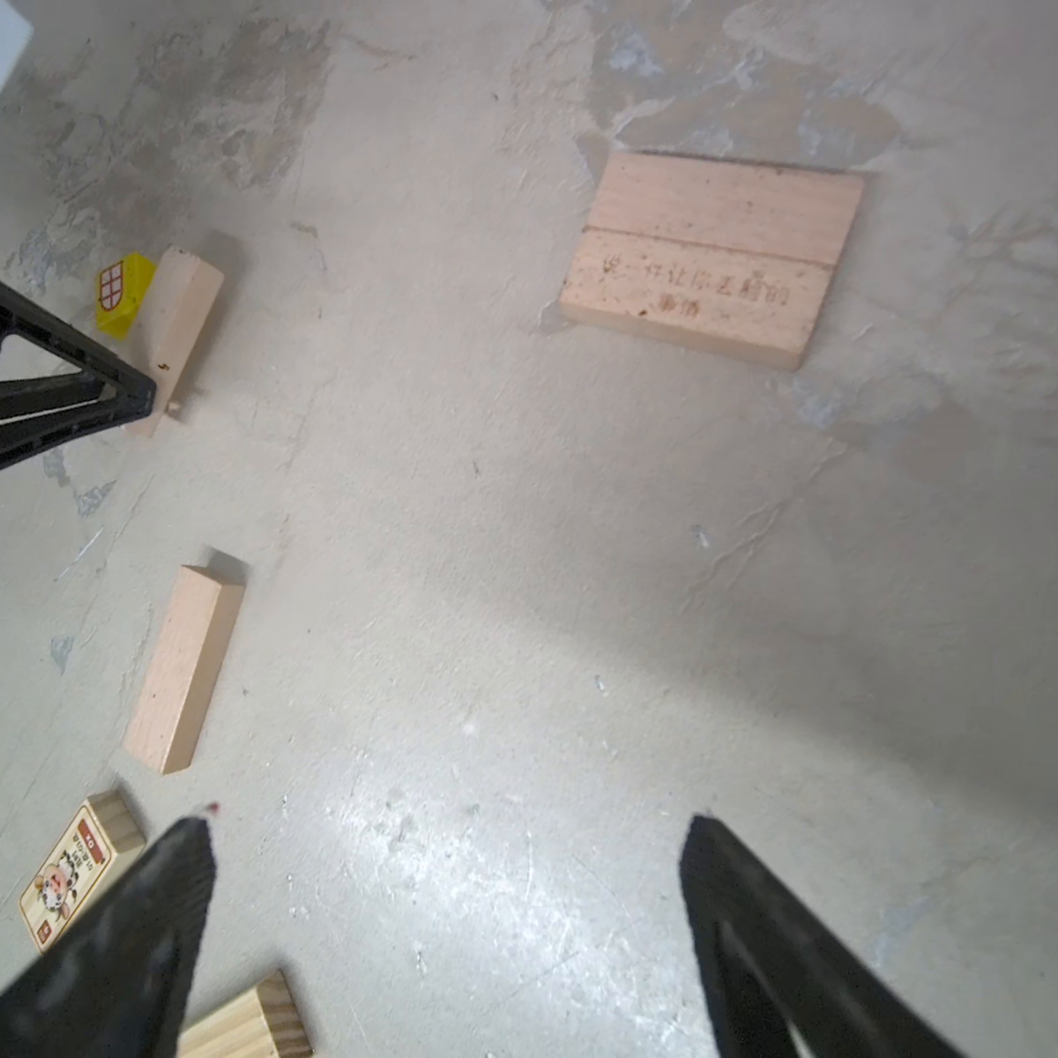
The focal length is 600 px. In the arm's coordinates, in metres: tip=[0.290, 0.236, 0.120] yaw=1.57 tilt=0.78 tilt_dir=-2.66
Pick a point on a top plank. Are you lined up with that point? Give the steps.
Top plank: pixel (771, 211)
Where the gripper would land if lowered vertically: (578, 755)
Error right in the picture ≈ 0.068 m
Error up in the picture ≈ 0.149 m
Picture right, in the arm's axes = (cos(yaw), sin(yaw)) = (cos(1.57), sin(1.57)) = (0.001, 1.000)
Picture up, in the arm's axes = (-sin(yaw), cos(yaw)) = (-1.000, 0.001)
Move = error right × picture right + error up × picture up = 0.068 × (0.001, 1.000) + 0.149 × (-1.000, 0.001) = (-0.149, 0.068) m
Target = tip + move = (0.290, 0.236) + (-0.149, 0.068) = (0.141, 0.304) m
Length of the move = √((-0.149)² + 0.068²) = 0.164 m
Lined up (within 0.02 m)? 0.164 ≥ 0.02, so no
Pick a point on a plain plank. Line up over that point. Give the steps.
Plain plank: pixel (160, 740)
Where the gripper would land if lowered vertically: (578, 755)
Error right in the picture ≈ -0.164 m
Error up in the picture ≈ -0.002 m
Picture right, in the arm's axes = (cos(yaw), sin(yaw)) = (cos(1.57), sin(1.57)) = (0.001, 1.000)
Picture up, in the arm's axes = (-sin(yaw), cos(yaw)) = (-1.000, 0.001)
Move = error right × picture right + error up × picture up = -0.164 × (0.001, 1.000) + (-0.002) × (-1.000, 0.001) = (0.002, -0.164) m
Target = tip + move = (0.290, 0.236) + (0.002, -0.164) = (0.292, 0.072) m
Length of the move = √(0.002² + (-0.164)²) = 0.164 m
Already lined up (within 0.02 m)? 0.164 ≥ 0.02, so no
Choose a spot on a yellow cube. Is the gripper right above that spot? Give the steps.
Yellow cube: pixel (125, 280)
Where the gripper would land if lowered vertically: (578, 755)
Error right in the picture ≈ -0.196 m
Error up in the picture ≈ 0.190 m
Picture right, in the arm's axes = (cos(yaw), sin(yaw)) = (cos(1.57), sin(1.57)) = (0.001, 1.000)
Picture up, in the arm's axes = (-sin(yaw), cos(yaw)) = (-1.000, 0.001)
Move = error right × picture right + error up × picture up = -0.196 × (0.001, 1.000) + 0.190 × (-1.000, 0.001) = (-0.190, -0.196) m
Target = tip + move = (0.290, 0.236) + (-0.190, -0.196) = (0.100, 0.040) m
Length of the move = √((-0.190)² + (-0.196)²) = 0.273 m
Lined up (within 0.02 m)? 0.273 ≥ 0.02, so no
